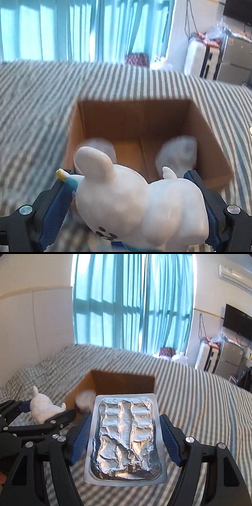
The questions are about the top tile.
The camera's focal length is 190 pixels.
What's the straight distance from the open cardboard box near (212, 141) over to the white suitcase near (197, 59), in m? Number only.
1.68
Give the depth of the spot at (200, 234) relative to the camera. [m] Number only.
0.06
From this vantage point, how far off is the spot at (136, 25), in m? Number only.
2.04
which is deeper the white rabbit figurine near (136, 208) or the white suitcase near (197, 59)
white suitcase
